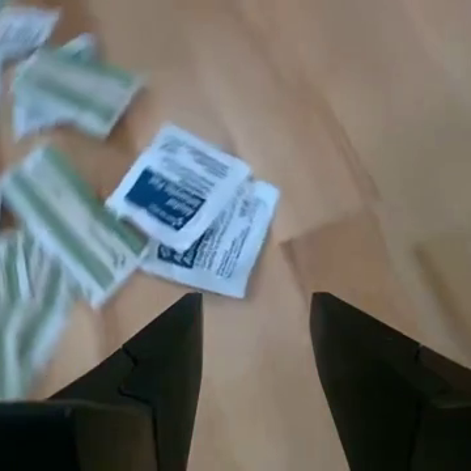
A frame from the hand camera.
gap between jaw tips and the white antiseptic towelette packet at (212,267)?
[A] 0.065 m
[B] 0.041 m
[A]
